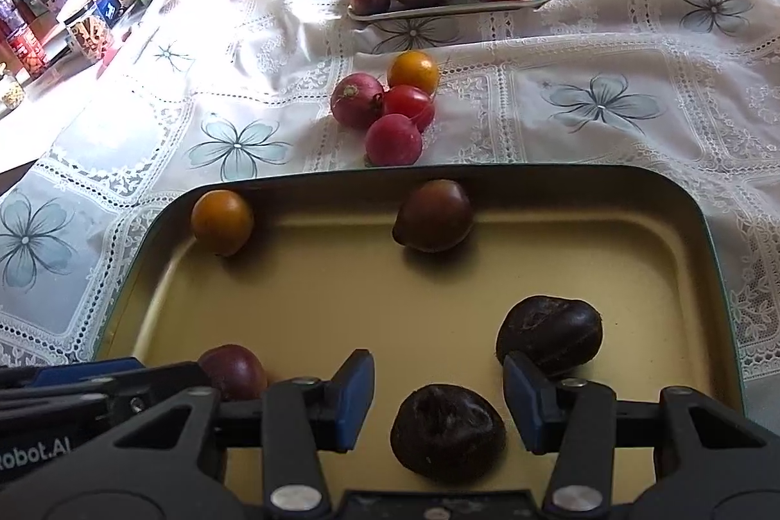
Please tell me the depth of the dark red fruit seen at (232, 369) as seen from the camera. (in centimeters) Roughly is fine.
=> About 20 centimeters.
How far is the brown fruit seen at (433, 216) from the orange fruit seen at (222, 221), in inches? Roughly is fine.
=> Around 5 inches.
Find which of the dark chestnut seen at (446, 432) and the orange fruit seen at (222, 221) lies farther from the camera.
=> The orange fruit, I'd say.
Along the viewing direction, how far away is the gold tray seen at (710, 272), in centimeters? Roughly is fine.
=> Roughly 19 centimeters.
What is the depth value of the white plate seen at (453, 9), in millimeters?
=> About 375 millimeters from the camera.
